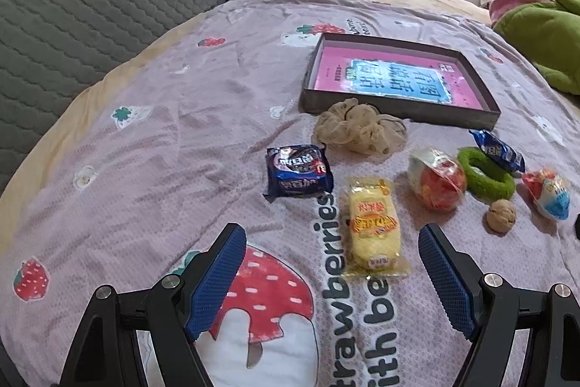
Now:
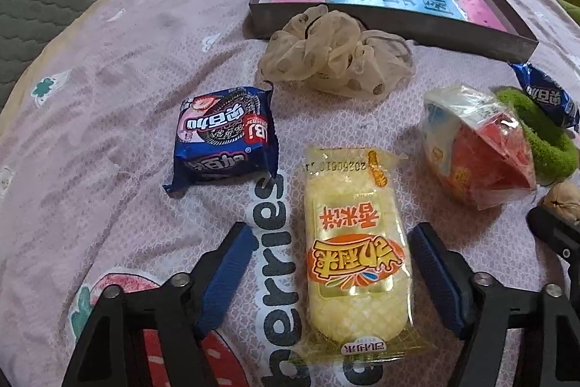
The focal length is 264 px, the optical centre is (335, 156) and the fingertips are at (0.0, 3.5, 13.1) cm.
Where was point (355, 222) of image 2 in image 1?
[374, 209]
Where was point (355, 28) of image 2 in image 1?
[373, 114]
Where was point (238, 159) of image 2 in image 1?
[312, 182]
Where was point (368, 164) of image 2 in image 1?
[379, 185]
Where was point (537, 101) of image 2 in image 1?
[488, 155]
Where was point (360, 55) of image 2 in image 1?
[376, 131]
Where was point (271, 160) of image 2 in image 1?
[329, 184]
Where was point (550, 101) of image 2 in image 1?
[495, 153]
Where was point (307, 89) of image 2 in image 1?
[344, 149]
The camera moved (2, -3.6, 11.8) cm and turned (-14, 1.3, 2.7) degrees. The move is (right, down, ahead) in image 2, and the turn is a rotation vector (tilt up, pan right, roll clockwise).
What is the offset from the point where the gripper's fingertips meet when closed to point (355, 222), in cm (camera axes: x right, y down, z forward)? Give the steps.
Match in image 1: (374, 209)
Lens distortion: small
With the camera's turn undone = (374, 209) rotated by (14, -1.3, -2.7) degrees = (368, 142)
Shift in y = 142 - 222 = -80 px
Pixels from centre = 142 - 156 = -14 px
Depth = (focal length * move down - pixels from centre * move ahead) / shift = (264 * (-3.6) - (-14) * 11.8) / (-80) = (-950.4 - (-165.2)) / (-80) = -785.2 / (-80) = 9.8 cm
Right of the camera = (x - centre x) * depth / focal length = (355 - 335) * 9.8 / 264 = 0.7 cm
Down from the camera = (y - centre y) * depth / focal length = (222 - 156) * 9.8 / 264 = 2.5 cm
Offset = (right, down, depth) - fingertips = (0.7, 2.5, 9.8) - (0.0, 3.5, 13.1) = (0.7, -1.0, -3.3) cm
Is that point where the fingertips would close? maybe
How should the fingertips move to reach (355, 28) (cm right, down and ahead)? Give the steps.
Match in image 1: (373, 114)
Lens distortion: too large to triangulate
Depth ~ 14.6 cm
Right of the camera ~ 1.2 cm
Down from the camera ~ -7.8 cm
Offset = (right, down, depth) - fingertips = (1.2, -7.8, 14.6) - (0.0, 3.5, 13.1) = (1.2, -11.3, 1.5) cm
Is that point where the fingertips would close? no
